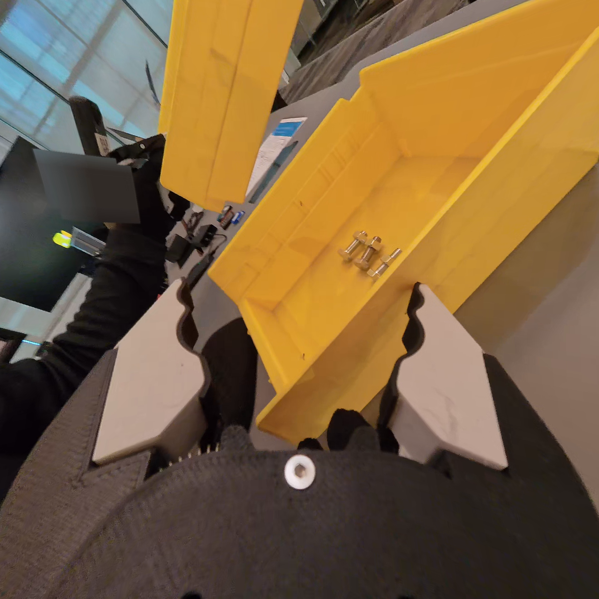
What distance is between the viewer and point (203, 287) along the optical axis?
0.590m

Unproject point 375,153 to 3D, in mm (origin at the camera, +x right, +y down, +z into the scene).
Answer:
(92, -176, 303)

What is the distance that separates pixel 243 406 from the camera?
0.956 feet

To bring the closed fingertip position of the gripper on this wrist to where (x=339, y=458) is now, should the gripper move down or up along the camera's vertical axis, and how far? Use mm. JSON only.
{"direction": "down", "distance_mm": 47}

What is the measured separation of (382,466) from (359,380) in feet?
0.411

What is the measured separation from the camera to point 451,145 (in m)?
0.250

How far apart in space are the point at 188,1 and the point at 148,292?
1.201 feet

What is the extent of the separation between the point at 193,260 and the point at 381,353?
0.767 metres

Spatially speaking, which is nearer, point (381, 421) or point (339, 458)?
point (339, 458)

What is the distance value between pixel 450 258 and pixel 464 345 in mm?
76

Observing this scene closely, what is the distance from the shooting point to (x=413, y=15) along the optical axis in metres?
2.151

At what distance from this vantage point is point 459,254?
14.6 cm

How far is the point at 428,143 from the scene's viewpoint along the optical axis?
0.883 feet

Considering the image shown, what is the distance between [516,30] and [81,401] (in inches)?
11.06

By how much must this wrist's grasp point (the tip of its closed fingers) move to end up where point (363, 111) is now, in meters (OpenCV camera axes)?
(0.071, -0.193, 0.125)

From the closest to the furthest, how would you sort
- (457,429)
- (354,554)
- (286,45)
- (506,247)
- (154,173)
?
(354,554) → (457,429) → (506,247) → (286,45) → (154,173)

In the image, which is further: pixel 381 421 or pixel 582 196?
pixel 582 196

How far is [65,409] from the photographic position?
0.065 m

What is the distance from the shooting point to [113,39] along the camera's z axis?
346.2 centimetres

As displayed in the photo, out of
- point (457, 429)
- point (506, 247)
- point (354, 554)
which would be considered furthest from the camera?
point (506, 247)

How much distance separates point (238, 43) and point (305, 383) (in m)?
0.325

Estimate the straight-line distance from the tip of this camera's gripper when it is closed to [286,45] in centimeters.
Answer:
28.2

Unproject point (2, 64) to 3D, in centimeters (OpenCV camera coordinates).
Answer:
(-369.4, -291.8, 312.4)

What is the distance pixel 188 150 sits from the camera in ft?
0.913

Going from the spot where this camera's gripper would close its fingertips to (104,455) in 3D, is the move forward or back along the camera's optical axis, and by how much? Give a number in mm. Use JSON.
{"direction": "back", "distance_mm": 97}

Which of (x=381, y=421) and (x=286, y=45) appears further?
(x=286, y=45)

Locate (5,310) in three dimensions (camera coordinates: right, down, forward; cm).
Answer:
(-415.5, 16.1, 354.7)
